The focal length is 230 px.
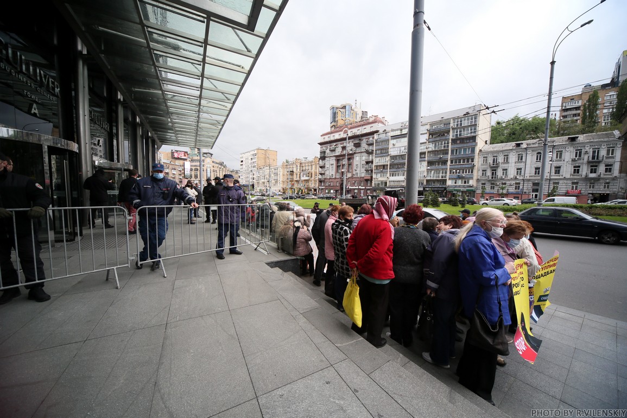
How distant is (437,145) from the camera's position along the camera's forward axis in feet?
179

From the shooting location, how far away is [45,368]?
1.97m

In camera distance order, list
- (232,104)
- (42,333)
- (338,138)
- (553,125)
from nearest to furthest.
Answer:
(42,333) < (232,104) < (553,125) < (338,138)

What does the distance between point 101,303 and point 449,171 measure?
60965mm

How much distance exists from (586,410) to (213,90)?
11.9 metres

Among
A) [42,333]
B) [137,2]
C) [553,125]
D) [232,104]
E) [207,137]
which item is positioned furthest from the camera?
[553,125]

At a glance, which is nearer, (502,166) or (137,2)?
(137,2)

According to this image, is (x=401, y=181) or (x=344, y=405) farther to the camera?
(x=401, y=181)

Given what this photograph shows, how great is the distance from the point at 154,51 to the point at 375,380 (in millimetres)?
9575

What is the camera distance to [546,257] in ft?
26.4

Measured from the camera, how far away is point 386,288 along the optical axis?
287 cm

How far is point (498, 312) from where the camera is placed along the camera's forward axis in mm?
2275

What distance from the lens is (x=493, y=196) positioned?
48562 millimetres

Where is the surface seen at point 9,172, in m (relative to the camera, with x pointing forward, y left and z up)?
(3.17, 4.16, 0.49)

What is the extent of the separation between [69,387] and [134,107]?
1404 centimetres

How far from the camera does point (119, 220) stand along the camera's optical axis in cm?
1038

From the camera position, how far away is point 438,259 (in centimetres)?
270

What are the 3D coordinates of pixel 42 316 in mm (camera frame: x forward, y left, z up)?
(2736, 3206, -1269)

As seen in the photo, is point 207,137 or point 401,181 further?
point 401,181

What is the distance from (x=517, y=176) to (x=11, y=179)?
62310 mm

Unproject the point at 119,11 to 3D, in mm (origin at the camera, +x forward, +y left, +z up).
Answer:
(5586, 4695, 4767)

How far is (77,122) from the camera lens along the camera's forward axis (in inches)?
291

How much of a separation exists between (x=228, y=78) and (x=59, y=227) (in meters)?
6.97
